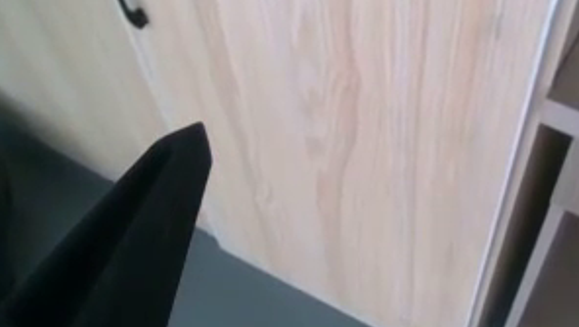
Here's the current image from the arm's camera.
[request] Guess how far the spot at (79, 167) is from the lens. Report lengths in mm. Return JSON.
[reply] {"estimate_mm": 1324}
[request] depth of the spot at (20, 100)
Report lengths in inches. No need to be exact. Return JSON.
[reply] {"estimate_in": 45}
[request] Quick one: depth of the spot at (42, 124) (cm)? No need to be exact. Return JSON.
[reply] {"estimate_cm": 116}
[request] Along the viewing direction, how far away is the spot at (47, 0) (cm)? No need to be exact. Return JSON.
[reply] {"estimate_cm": 80}
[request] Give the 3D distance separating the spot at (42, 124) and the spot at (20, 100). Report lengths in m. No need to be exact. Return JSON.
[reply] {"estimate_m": 0.05}
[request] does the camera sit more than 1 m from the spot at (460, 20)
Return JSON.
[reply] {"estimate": false}
